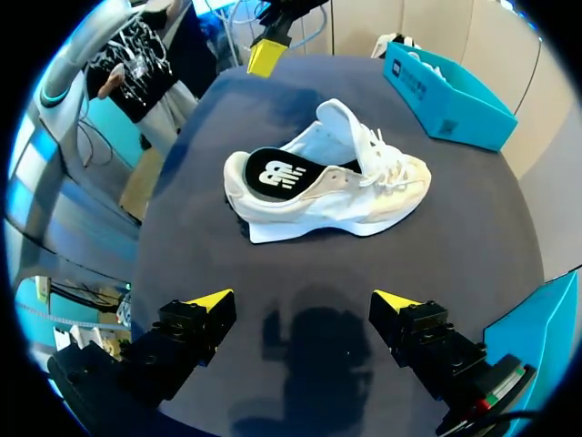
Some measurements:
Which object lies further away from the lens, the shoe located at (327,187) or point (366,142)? shoe located at (327,187)
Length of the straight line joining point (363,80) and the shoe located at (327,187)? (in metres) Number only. 0.521
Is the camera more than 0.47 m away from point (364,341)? no
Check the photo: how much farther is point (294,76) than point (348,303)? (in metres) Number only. 0.262
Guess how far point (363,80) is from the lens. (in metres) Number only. 0.456
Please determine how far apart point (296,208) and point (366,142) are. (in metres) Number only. 0.095
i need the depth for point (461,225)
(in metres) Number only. 0.250
